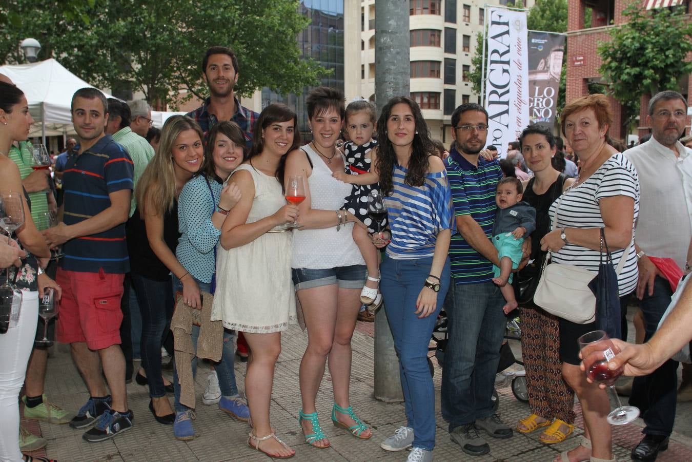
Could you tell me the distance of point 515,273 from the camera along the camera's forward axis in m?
3.94

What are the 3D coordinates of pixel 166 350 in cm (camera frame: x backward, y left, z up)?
(-550, 166, -110)

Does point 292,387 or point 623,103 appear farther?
point 623,103

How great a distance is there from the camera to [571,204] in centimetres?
353

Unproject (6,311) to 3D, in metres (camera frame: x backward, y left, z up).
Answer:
(-3.00, 1.71, -0.41)

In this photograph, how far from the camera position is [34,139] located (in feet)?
62.0

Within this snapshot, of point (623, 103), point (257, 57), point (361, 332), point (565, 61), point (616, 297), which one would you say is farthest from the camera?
point (565, 61)

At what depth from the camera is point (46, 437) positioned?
419 centimetres

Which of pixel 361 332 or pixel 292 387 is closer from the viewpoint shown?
pixel 292 387

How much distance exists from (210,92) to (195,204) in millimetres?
1564

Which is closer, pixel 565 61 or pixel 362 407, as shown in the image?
pixel 362 407

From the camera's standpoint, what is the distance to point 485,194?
3893mm

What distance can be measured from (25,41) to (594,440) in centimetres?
1439

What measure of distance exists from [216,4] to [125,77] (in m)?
4.88

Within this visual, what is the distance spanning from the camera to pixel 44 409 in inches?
174

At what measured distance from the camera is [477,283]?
3.88 metres

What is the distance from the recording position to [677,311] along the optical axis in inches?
75.5

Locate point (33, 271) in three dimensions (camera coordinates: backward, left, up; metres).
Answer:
(-3.28, 1.72, -0.22)

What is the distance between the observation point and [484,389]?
413 cm

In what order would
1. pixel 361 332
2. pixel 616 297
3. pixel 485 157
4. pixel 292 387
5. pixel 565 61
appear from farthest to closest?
pixel 565 61 > pixel 361 332 > pixel 292 387 > pixel 485 157 > pixel 616 297

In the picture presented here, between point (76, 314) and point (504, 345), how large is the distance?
3.19 metres

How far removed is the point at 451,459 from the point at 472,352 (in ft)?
2.25

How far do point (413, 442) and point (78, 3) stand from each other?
6.10m
